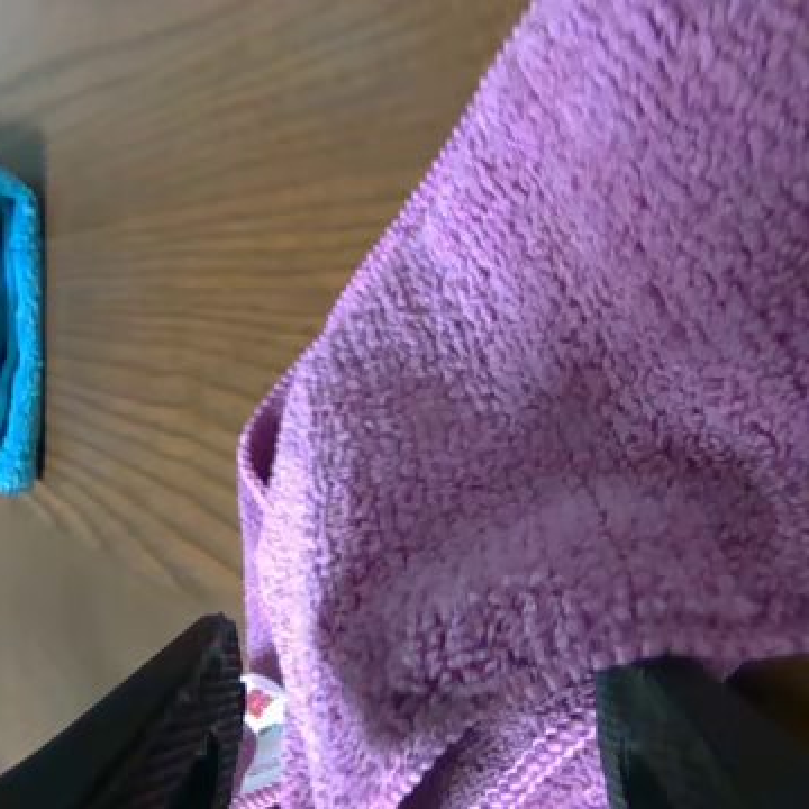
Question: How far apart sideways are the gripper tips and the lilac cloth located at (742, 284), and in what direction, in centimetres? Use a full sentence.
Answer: The left/right gap between the gripper fingers and the lilac cloth located at (742, 284) measures 4.3cm to the right.

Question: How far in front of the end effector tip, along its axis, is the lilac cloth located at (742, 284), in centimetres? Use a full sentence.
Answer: Projected onto the approach axis, the distance from the fingertips to the lilac cloth located at (742, 284) comes to 2.1cm.

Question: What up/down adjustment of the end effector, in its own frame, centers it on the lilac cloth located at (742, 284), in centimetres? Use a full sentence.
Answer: In the gripper's own frame, the vertical correction needed to align with the lilac cloth located at (742, 284) is 4.6cm up.

